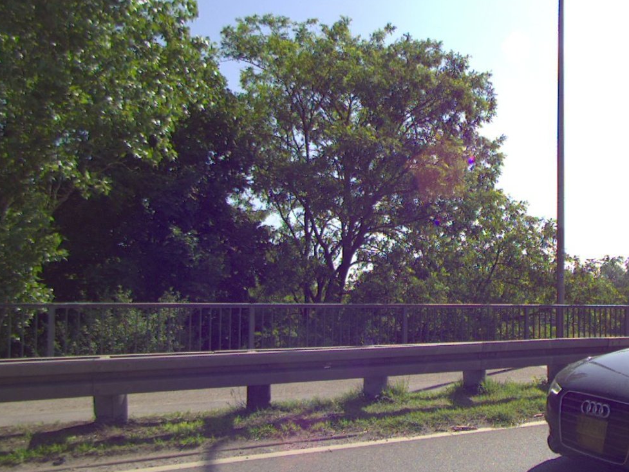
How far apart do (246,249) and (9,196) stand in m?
5.96

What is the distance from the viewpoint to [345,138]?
11.8m

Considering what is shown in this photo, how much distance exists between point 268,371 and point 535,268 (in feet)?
25.2

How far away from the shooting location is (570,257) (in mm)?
12506

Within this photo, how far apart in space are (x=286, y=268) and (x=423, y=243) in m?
4.53

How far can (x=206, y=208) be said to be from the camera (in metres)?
13.5

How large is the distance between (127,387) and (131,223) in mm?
6626

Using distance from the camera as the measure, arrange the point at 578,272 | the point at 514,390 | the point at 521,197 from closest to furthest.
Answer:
1. the point at 514,390
2. the point at 578,272
3. the point at 521,197

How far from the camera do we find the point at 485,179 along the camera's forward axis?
49.8 feet

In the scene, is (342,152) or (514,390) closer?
(514,390)

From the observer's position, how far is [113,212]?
1239cm

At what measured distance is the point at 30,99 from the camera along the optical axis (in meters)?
8.31

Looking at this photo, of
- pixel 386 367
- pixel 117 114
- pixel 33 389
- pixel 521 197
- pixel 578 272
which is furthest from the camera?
pixel 521 197

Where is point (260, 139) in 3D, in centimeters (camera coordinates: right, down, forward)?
(-139, -248, 1762)

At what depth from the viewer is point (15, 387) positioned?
525cm

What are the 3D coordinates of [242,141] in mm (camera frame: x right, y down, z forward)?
(-1726, -2250, 16421)

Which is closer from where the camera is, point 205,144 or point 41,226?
point 41,226

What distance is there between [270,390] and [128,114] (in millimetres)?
3905

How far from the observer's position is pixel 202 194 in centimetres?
1268

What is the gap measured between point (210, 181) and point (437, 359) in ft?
23.9

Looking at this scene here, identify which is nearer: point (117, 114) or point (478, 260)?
point (117, 114)

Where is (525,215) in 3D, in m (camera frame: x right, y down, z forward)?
(4.20, -0.41, 12.24)

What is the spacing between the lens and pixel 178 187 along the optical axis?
12247 mm
